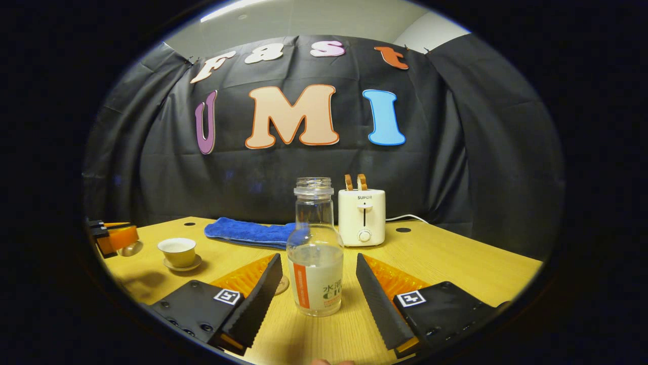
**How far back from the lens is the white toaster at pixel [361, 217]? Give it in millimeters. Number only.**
407

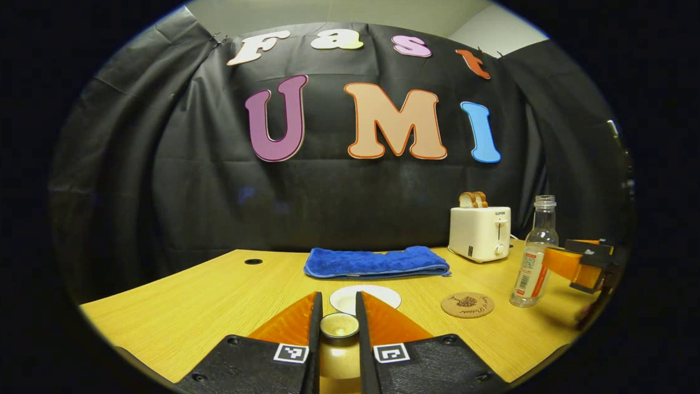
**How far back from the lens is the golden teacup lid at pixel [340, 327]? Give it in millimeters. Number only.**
100

